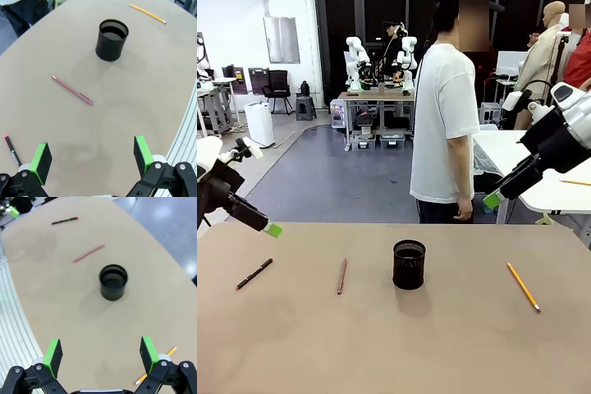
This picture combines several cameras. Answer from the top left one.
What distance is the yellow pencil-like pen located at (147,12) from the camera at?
578 mm

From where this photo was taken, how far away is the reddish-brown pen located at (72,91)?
421 mm

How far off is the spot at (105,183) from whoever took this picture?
351 mm

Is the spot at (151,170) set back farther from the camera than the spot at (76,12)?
No

